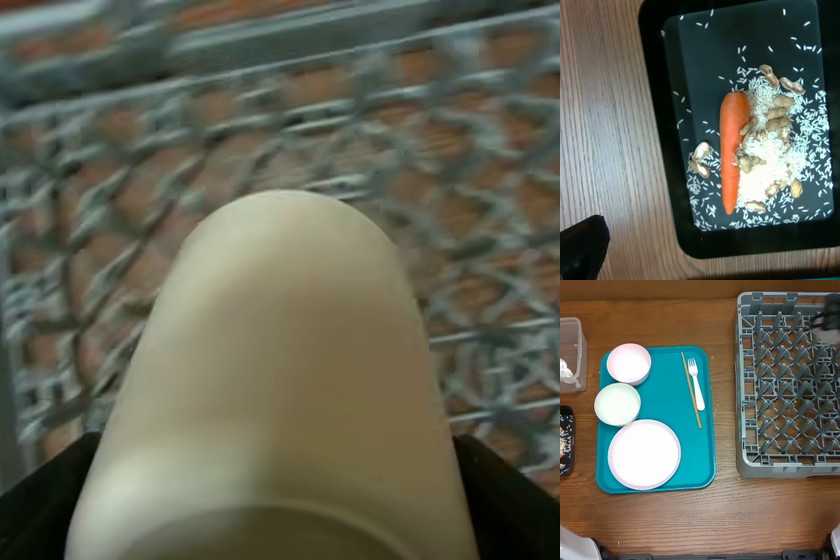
Please report the distance between the fingertips and the carrot located at x=730, y=151. Tell me briefly.
The carrot located at x=730, y=151 is 17.0 centimetres away.
In the direction the fingers point, how far is the black tray located at x=665, y=116 ahead of the jaws? Tell me briefly.
19.1 centimetres more.
Determine the left-right offset of the black tray located at x=665, y=116 from the fingertips. Reply in plain English.
7.0 centimetres to the left to line up with the black tray located at x=665, y=116.
